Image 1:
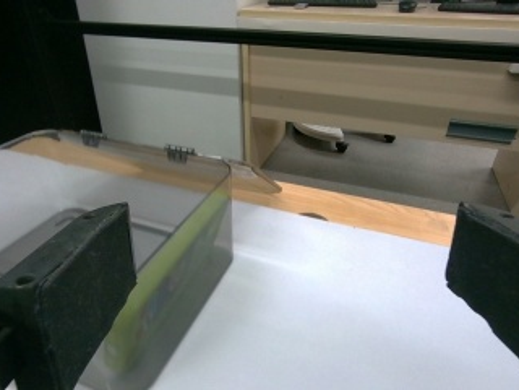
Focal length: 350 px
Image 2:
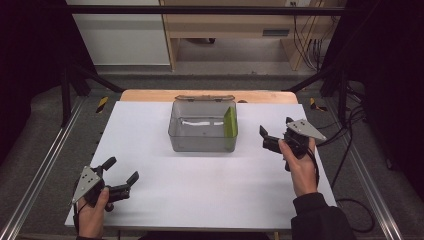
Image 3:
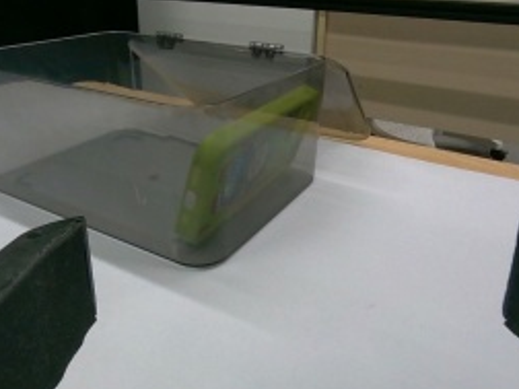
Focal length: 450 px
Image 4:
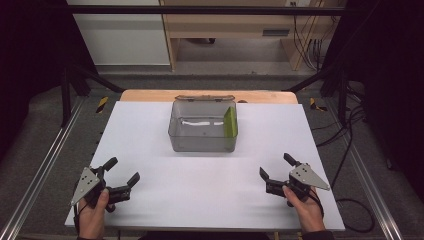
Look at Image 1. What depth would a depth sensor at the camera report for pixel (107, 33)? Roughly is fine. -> 1188 millimetres.
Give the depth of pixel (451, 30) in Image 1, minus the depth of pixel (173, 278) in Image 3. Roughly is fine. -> 781 millimetres.
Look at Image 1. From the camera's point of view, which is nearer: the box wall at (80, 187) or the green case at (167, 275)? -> The green case.
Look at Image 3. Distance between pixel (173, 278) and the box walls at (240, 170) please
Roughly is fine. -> 73 millimetres.
